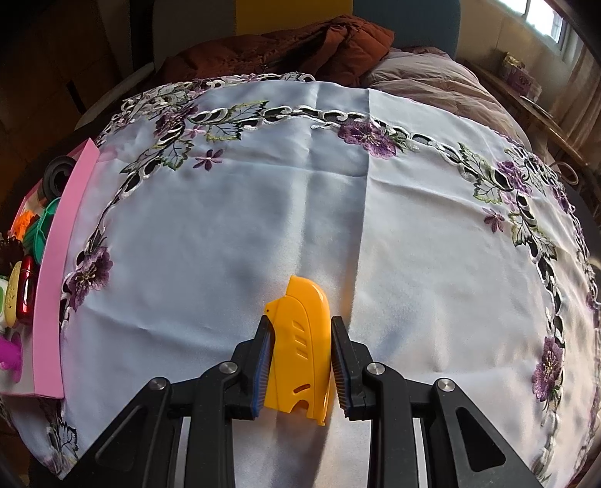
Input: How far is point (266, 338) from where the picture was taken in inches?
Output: 3.8 inches
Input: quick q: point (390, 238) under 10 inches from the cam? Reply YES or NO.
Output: YES
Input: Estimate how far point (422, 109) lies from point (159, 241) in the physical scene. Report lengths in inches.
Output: 13.5 inches
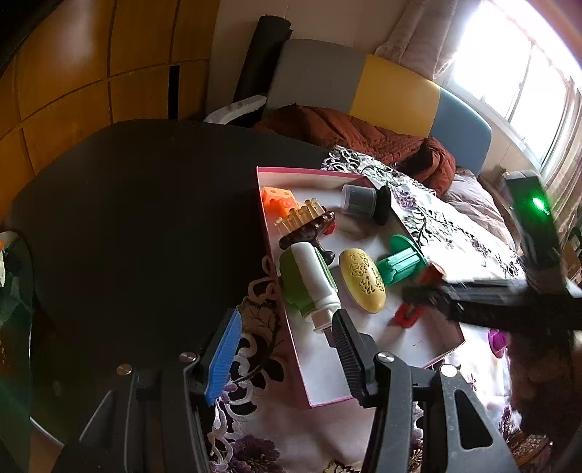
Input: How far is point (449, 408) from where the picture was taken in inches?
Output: 1.6 inches
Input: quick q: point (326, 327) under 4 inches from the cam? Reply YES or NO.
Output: NO
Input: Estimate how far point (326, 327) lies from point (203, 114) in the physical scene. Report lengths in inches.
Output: 58.6 inches
